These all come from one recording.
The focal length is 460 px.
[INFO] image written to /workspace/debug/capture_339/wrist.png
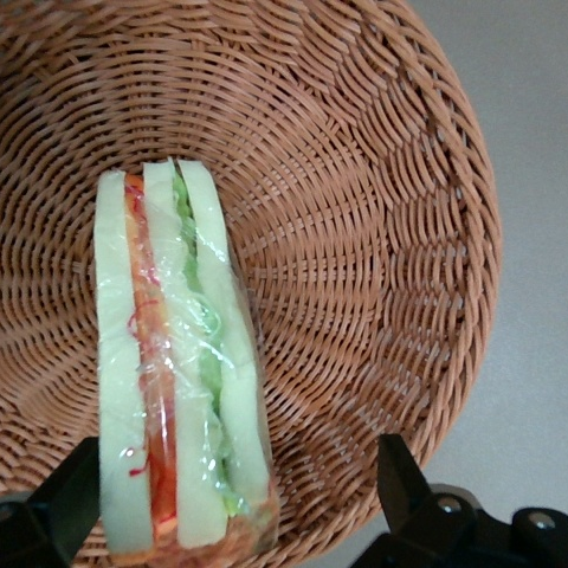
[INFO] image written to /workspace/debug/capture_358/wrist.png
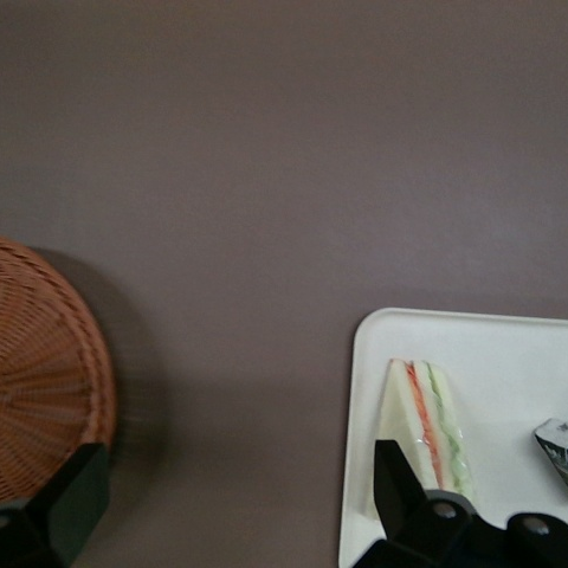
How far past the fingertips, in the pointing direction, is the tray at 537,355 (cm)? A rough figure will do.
26cm

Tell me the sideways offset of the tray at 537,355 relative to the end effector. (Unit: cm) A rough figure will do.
Right 23cm

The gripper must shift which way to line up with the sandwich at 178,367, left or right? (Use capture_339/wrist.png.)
Left

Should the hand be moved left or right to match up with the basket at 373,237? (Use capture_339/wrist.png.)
Right

